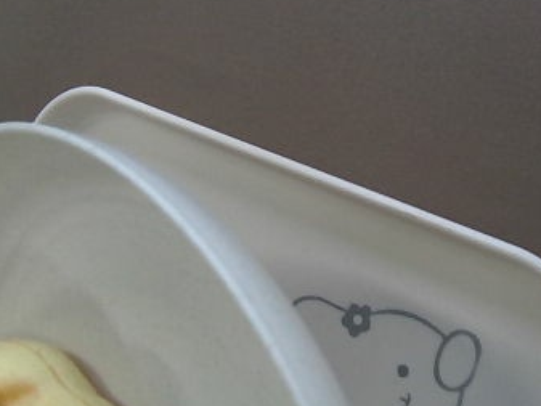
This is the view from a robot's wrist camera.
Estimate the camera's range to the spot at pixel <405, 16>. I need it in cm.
22 centimeters
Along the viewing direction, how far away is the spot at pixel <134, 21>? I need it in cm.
28 centimeters
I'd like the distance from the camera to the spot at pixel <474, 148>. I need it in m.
0.21 meters
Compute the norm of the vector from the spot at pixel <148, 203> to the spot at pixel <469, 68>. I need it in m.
0.10 meters
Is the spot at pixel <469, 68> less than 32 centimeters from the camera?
yes
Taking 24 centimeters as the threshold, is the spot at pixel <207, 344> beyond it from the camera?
no
